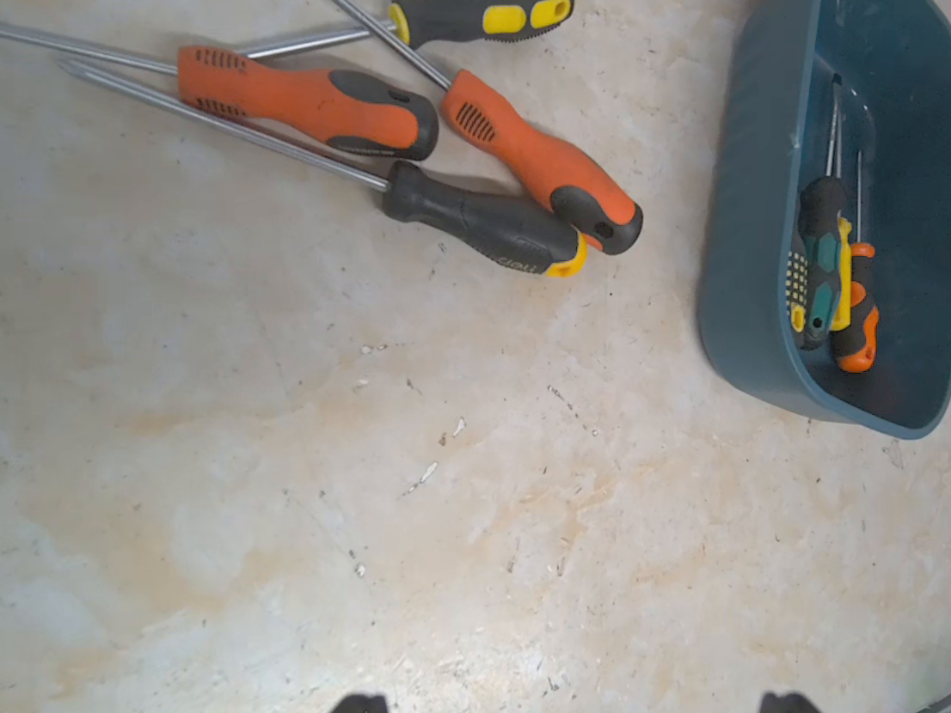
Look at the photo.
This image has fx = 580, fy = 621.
The remaining forward travel before the fingers are even with the yellow cap at (567, 257) is 18.1cm.
The in-plane displacement between the gripper axis and the yellow cap at (567, 257) amounts to 0.6cm to the right and 1.9cm up.
